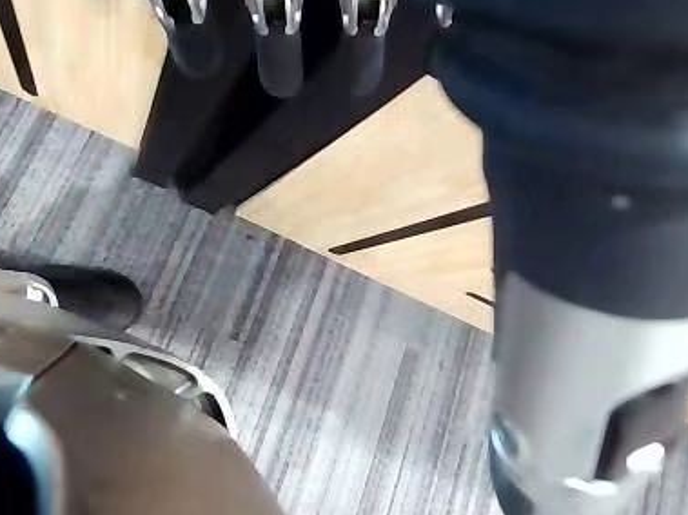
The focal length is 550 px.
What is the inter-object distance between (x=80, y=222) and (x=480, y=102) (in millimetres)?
661

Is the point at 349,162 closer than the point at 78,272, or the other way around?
the point at 349,162

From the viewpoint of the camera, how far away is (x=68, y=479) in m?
0.122

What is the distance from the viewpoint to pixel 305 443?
71.7 centimetres

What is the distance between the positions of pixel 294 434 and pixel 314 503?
0.087 metres

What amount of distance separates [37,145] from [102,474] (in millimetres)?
612

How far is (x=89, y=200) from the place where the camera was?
0.646m

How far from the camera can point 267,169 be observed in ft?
1.526

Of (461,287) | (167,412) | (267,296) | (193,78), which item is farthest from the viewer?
(267,296)

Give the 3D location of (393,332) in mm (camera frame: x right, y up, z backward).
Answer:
(69, -105, -788)

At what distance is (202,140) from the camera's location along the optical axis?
0.500 m

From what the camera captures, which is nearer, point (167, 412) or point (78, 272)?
point (167, 412)

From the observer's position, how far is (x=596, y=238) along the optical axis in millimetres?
67

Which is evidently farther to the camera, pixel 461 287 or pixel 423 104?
pixel 461 287

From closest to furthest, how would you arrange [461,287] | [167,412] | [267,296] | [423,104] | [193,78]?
[167,412], [423,104], [193,78], [461,287], [267,296]

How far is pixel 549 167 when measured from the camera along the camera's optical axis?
6.4cm

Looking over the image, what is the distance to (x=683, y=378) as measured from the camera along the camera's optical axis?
7.9 centimetres

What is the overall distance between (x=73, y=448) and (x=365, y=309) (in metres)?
0.652

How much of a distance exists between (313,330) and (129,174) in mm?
308

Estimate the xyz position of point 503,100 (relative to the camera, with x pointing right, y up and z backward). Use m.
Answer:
(0.019, 0.019, -0.064)

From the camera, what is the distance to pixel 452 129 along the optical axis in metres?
0.310

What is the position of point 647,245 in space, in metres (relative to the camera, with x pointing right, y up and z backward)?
(0.035, 0.002, -0.065)
